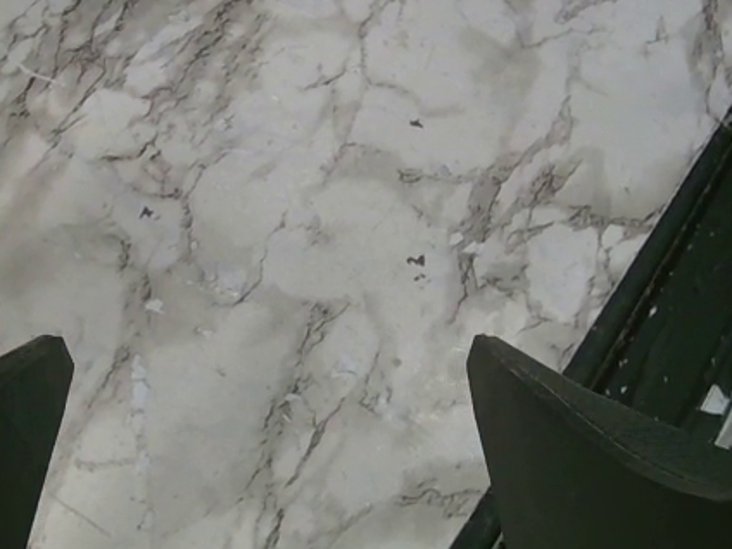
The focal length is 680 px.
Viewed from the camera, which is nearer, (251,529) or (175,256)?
(251,529)

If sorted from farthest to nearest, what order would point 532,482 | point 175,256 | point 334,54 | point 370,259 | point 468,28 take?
1. point 468,28
2. point 334,54
3. point 370,259
4. point 175,256
5. point 532,482

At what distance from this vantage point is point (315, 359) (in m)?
0.324

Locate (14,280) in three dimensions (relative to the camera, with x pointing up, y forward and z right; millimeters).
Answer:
(-3, 298, -163)

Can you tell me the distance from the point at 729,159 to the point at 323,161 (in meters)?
0.248

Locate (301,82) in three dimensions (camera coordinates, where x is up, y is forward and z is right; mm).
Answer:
(105, 365, -36)

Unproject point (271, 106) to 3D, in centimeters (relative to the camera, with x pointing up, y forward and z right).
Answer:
(9.0, 35.6, -5.1)

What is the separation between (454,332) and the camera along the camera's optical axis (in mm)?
346

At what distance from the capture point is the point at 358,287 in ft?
1.115

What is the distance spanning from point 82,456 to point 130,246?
99mm

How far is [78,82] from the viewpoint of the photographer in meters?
0.333

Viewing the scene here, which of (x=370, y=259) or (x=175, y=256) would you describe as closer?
(x=175, y=256)

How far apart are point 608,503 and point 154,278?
0.263m

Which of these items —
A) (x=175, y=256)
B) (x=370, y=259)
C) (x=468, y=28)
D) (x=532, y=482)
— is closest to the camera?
(x=532, y=482)

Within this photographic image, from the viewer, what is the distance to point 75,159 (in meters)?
0.321

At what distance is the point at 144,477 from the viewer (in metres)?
0.289

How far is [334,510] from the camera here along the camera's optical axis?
30.7cm

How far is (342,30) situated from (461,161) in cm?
10.0

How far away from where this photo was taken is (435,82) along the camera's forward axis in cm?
38.7

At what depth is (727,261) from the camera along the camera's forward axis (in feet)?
1.311

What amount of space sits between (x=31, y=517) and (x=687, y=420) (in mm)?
334

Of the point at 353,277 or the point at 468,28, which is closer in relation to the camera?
the point at 353,277

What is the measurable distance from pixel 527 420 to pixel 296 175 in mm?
252
